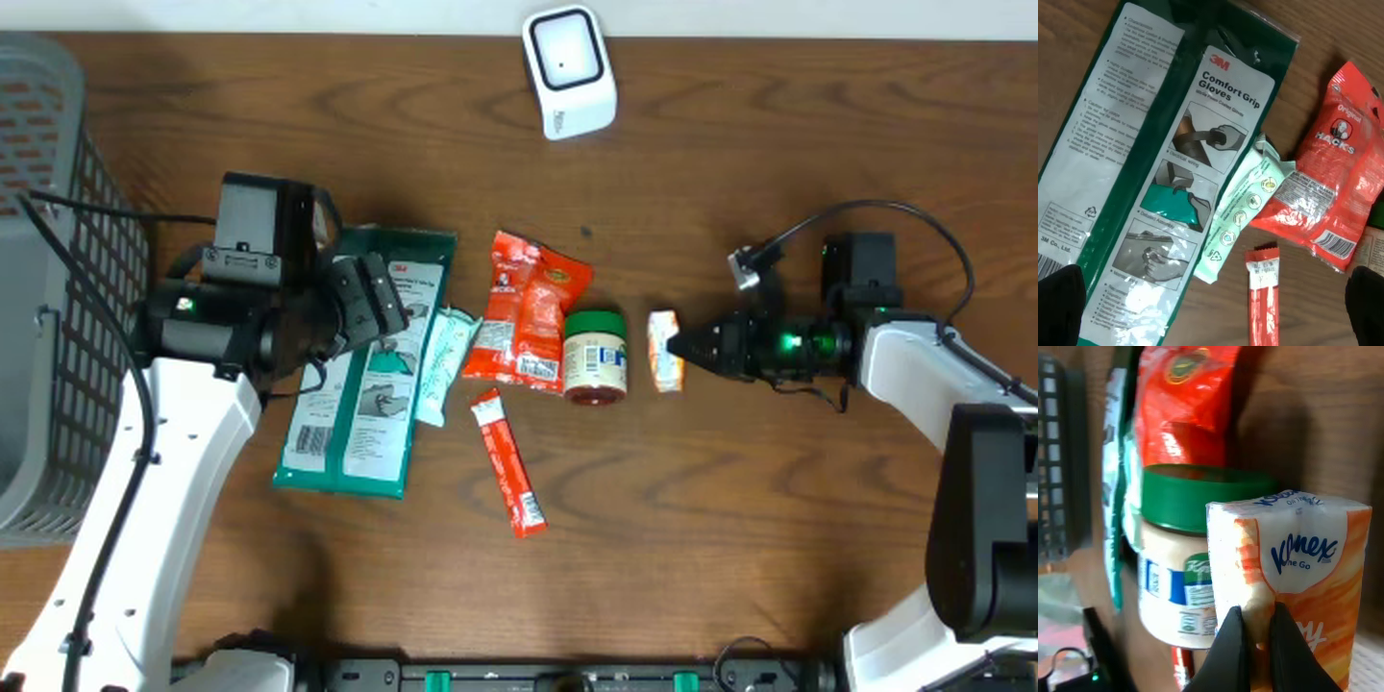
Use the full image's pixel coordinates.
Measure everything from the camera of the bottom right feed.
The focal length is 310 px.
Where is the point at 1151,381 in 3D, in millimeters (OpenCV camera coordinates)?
(-35, -84, 195)

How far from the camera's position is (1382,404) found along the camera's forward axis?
0.11 metres

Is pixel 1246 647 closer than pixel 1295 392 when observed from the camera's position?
Yes

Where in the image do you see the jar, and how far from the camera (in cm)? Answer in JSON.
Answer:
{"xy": [1179, 572], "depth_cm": 14.0}

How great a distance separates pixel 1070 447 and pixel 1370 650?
21.67 inches

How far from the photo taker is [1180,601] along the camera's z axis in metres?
0.14

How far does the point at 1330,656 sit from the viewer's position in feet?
0.35

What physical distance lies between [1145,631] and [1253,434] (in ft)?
0.97

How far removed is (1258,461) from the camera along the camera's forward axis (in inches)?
6.99

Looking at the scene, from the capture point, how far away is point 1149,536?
150 millimetres

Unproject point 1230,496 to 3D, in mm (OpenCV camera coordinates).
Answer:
(9, -10, 134)

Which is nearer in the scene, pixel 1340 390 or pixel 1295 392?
pixel 1340 390

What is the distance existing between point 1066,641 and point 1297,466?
1.08 metres

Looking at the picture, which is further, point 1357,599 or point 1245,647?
point 1357,599

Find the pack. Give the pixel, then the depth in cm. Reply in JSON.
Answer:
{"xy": [1304, 552], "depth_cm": 9.4}

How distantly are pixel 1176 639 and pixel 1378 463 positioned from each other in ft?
0.39

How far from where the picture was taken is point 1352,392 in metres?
0.12

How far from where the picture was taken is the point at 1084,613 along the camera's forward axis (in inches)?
24.71

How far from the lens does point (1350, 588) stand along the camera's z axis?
10.2 centimetres
